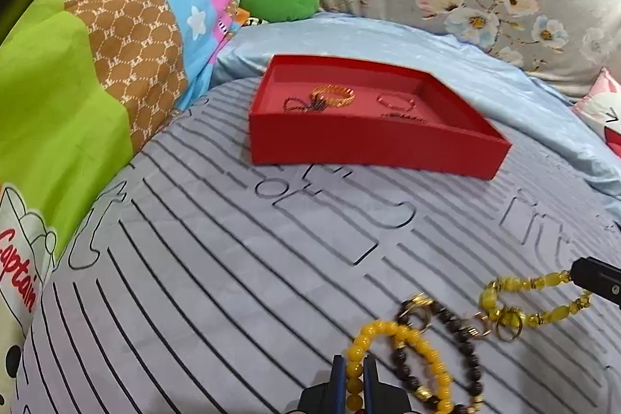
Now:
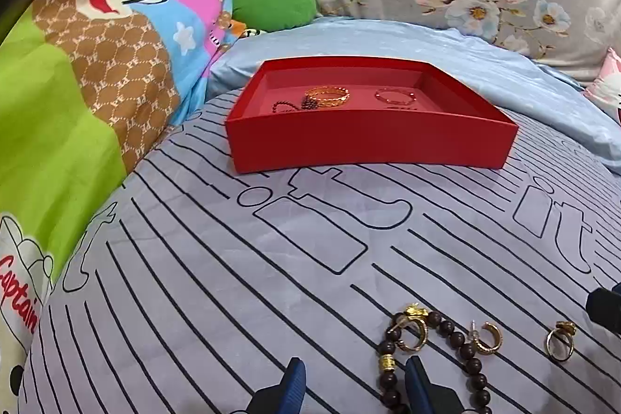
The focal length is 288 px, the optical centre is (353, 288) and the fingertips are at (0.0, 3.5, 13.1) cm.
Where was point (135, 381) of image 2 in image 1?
[160, 360]
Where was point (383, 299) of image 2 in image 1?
[393, 289]
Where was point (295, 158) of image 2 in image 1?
[309, 155]
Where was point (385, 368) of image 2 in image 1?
[397, 347]
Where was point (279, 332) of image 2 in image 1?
[306, 314]
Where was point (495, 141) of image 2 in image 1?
[489, 156]
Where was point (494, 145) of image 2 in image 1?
[487, 160]
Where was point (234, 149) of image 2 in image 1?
[254, 141]
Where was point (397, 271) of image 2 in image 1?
[404, 265]
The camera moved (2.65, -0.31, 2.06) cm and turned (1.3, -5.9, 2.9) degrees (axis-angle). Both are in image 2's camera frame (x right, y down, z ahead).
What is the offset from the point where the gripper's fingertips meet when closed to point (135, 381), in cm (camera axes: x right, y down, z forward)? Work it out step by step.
Same point in image 1: (160, 360)
Lens distortion: too large to triangulate
Depth by eye ≈ 11.3 cm
Right of the camera ≈ -11.4 cm
Down from the camera ≈ 4.8 cm
From the fingertips = (right, down, depth) - fingertips = (-11.4, 4.8, 11.3) - (0.0, 3.5, 13.1) = (-11.4, 1.3, -1.8) cm
If I closed now, would that point be between the fingertips? no
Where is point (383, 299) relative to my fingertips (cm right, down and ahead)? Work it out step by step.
Same point in image 1: (393, 289)
Lens distortion: small
With the camera's turn undone = (393, 289) rotated by (-1.3, 5.9, -2.9) degrees = (424, 293)
Disparity in x = 424 - 383 = 41 px
Pixels from centre = 424 - 353 = 71 px
Depth = (focal length × move right - pixels from centre × move ahead) / disparity = (288 × 2.65 - 71 × 2.06) / 41 = (763.2 - 146.26) / 41 = 616.94 / 41 = 15.0 cm
Right of the camera = (x - centre x) × depth / focal length = (383 - 353) × 15.0 / 288 = 1.6 cm
Down from the camera = (y - centre y) × depth / focal length = (299 - 288) × 15.0 / 288 = 0.6 cm
From the fingertips = (right, down, depth) - fingertips = (1.6, 0.6, 15.0) - (0.0, 3.5, 13.1) = (1.6, -2.9, 1.9) cm
If I closed now, would that point be between the fingertips? no
